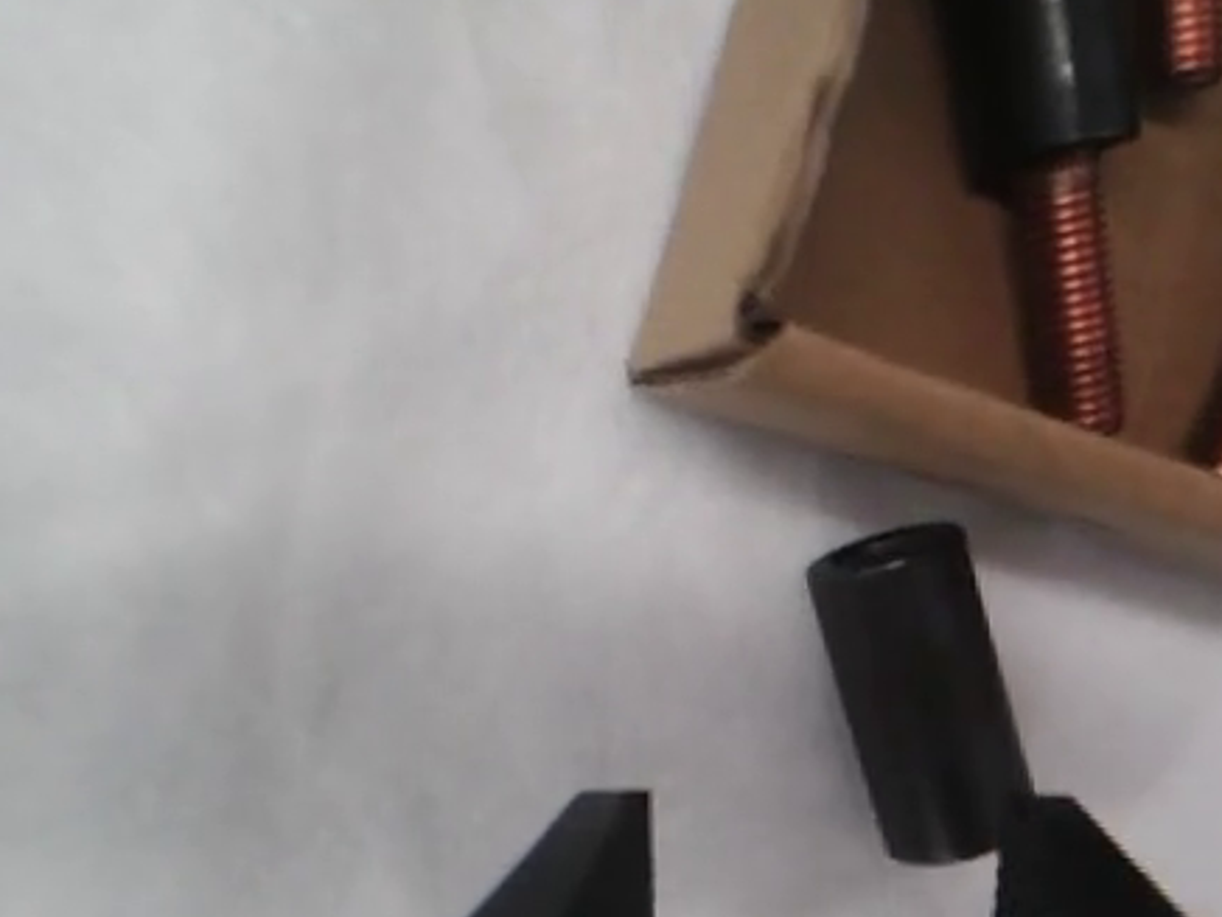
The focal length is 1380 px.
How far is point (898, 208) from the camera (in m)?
0.154
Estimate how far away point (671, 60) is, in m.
0.148
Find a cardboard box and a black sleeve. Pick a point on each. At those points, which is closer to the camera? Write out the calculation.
Cardboard box: at (1097, 472), depth ≈ 11.0 cm
Black sleeve: at (923, 694), depth ≈ 14.5 cm
Compare the depths: 11.0 < 14.5
Answer: cardboard box
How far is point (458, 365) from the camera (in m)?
0.144
